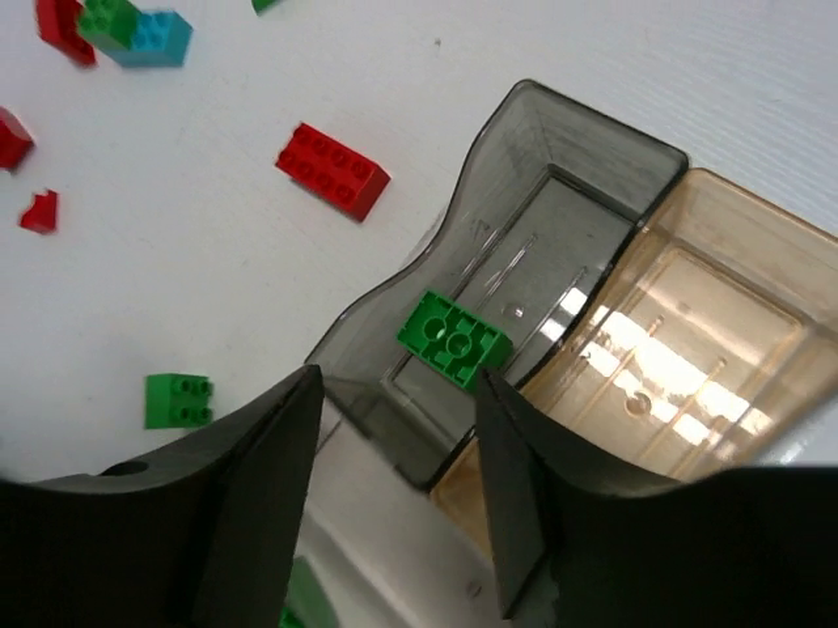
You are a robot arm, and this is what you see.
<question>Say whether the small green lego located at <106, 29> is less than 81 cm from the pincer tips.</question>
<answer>yep</answer>
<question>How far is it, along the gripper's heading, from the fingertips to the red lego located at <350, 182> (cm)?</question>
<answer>16.1 cm</answer>
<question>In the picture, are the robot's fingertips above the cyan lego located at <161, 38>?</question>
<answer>nope</answer>
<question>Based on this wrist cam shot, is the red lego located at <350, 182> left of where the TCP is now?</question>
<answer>yep</answer>
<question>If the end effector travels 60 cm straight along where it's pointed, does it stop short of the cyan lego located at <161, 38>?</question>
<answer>nope</answer>
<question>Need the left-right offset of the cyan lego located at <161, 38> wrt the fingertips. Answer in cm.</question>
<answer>18.2 cm to the left</answer>
